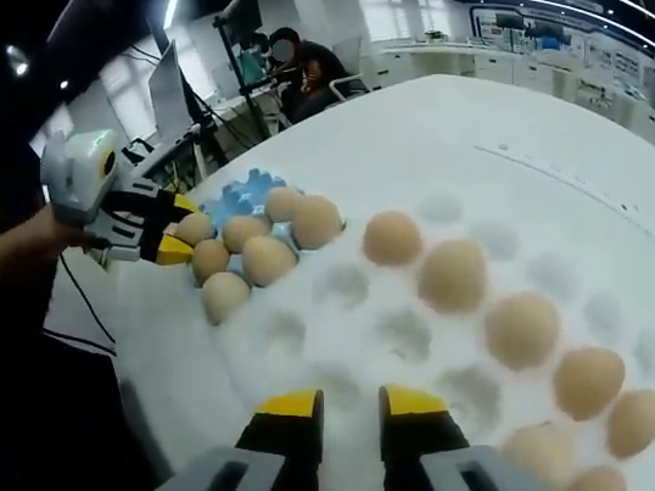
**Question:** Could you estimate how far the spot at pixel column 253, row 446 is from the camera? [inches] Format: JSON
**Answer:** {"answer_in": 2.4}

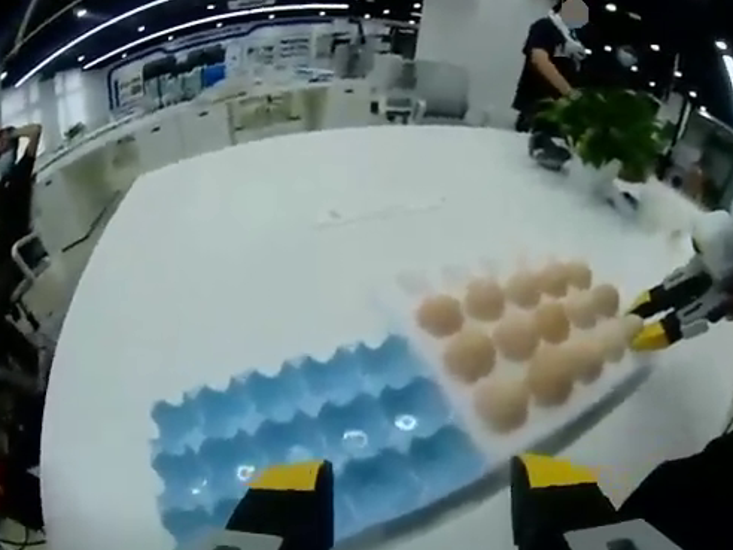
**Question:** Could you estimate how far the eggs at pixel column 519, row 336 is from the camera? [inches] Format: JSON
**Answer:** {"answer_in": 10.2}

